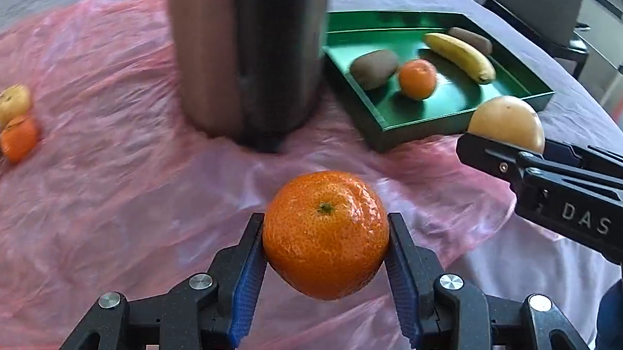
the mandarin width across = 4.2 centimetres
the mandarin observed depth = 8.9 centimetres
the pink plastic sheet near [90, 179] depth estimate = 21.2 centimetres
